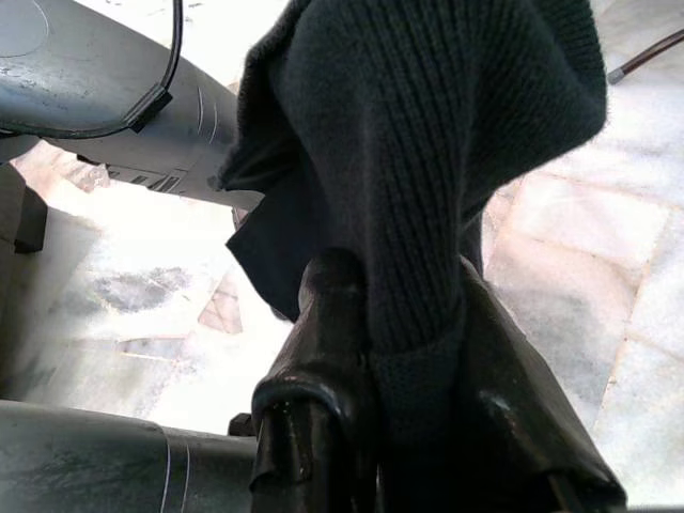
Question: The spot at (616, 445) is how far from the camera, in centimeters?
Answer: Around 63.1 centimeters.

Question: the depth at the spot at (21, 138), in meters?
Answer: Around 0.236 meters.

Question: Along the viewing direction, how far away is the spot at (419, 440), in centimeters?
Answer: Around 6.1 centimeters.

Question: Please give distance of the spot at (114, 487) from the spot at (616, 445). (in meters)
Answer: Around 0.690 meters.

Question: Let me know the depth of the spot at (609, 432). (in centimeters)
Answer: Around 63.9 centimeters.

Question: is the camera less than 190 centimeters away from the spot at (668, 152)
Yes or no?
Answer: Yes.

